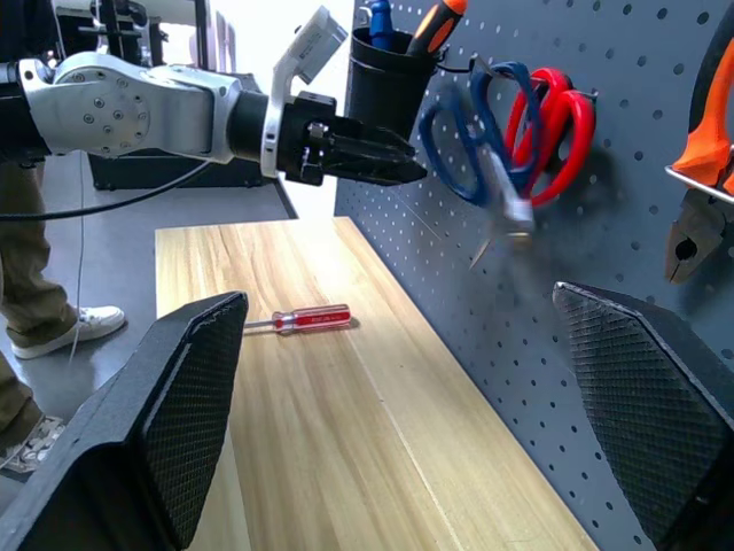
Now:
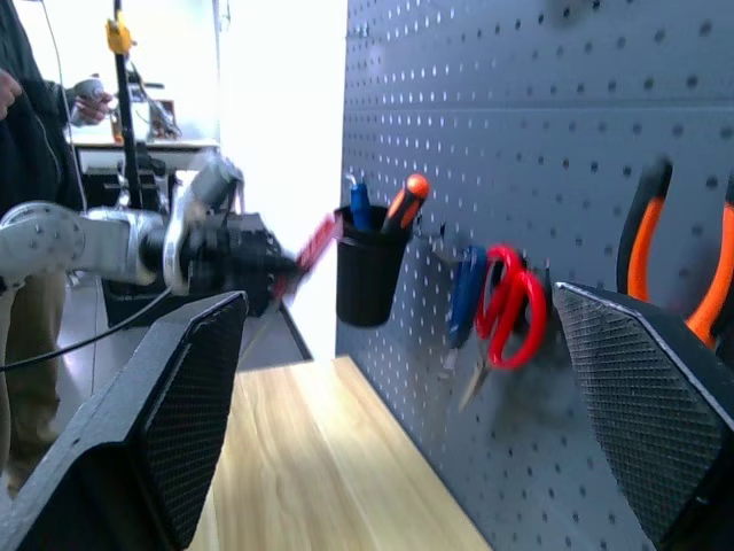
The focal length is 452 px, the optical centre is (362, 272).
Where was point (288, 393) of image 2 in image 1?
[285, 246]
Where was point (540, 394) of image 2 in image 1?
[560, 240]
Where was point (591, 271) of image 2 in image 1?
[650, 98]
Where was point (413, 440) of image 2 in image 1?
[411, 297]
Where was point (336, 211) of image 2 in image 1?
[354, 32]
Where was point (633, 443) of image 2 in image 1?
on the gripper
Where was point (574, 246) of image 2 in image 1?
[634, 68]
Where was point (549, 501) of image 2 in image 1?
[551, 346]
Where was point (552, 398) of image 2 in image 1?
[573, 244]
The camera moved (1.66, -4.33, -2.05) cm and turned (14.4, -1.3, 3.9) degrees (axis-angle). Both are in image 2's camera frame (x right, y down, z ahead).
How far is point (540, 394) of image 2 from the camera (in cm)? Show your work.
Same point in image 1: (560, 240)
Lens distortion: small
With the camera's turn undone = (560, 240) rotated by (-14.4, 1.3, -3.9) degrees = (576, 341)
Disparity in y = 341 - 394 = -53 px
Pixels from centre = 341 - 272 = 69 px
Depth = (focal length * move down - pixels from centre * move ahead) / disparity = (452 * (-4.33) - 69 * (-2.05)) / (-53) = (-1957.16 - (-141.45)) / (-53) = -1815.71 / (-53) = 34.3 cm
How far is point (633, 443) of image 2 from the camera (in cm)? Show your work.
Same point in image 1: it moves with the camera, so can't triangulate
Depth by eye ≈ 7.7 cm
